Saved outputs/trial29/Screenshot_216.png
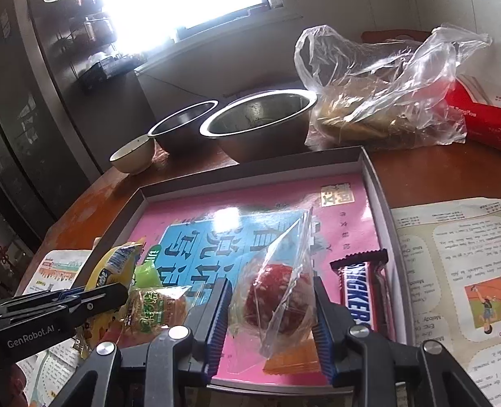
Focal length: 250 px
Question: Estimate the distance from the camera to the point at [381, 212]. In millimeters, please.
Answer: 182

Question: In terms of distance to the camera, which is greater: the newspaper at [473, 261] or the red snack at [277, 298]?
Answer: newspaper

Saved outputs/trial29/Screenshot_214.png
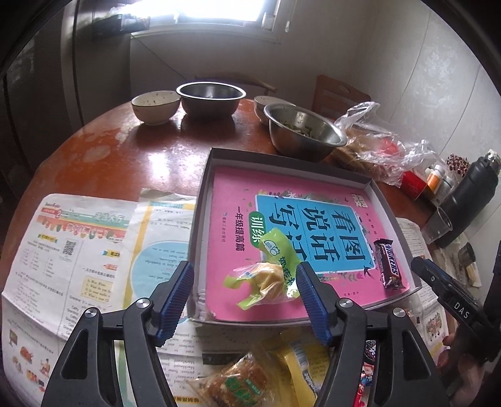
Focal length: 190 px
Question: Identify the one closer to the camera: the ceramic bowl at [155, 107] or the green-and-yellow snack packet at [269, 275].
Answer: green-and-yellow snack packet

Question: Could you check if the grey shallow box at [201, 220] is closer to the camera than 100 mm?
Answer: no

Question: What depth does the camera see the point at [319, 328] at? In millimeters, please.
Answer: 70

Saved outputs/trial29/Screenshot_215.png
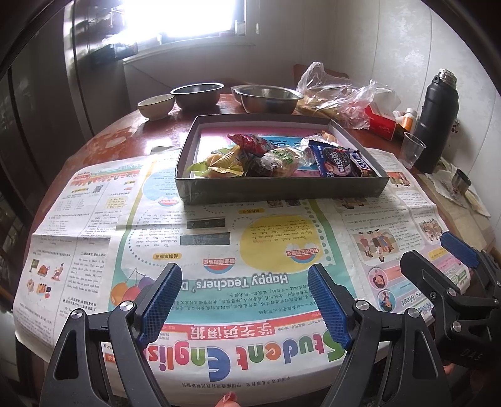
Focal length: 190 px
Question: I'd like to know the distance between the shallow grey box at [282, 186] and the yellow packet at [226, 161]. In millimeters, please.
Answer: 71

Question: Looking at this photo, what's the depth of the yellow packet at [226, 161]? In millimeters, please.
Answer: 215

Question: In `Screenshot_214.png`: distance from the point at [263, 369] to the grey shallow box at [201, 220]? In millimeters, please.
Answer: 162

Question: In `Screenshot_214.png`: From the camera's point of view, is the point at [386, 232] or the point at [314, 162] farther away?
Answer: point at [314, 162]

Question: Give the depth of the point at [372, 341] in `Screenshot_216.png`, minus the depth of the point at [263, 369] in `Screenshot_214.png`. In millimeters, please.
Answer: -59

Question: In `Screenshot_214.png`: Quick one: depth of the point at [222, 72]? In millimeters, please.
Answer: 956

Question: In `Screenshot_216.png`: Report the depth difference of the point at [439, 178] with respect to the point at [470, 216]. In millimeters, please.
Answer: 55

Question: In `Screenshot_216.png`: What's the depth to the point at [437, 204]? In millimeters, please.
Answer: 195

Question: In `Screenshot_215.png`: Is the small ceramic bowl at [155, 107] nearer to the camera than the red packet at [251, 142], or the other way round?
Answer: red packet

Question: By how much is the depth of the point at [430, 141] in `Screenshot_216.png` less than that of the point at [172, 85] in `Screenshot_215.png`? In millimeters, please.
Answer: 790

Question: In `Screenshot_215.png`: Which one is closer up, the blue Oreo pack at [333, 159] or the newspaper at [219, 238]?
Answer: newspaper

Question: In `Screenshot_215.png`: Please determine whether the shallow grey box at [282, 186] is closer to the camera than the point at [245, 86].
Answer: yes

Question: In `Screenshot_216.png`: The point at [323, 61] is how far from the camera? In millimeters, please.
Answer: 274

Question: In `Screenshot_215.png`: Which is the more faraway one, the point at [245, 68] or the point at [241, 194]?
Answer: point at [245, 68]

